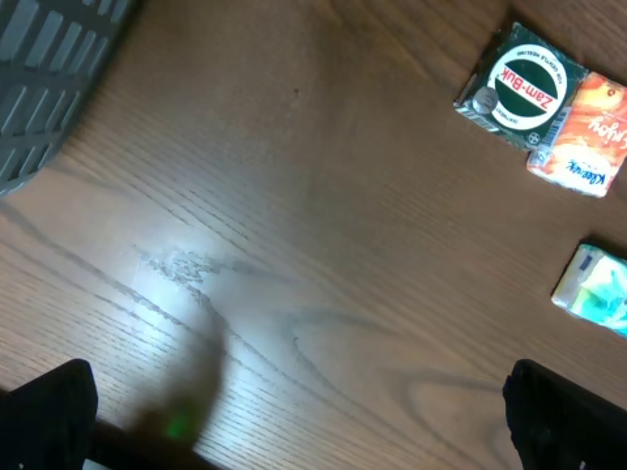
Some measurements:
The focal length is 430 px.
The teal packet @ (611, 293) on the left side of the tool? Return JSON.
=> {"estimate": false}
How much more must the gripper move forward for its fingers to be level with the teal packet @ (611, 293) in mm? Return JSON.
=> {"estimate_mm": 196}
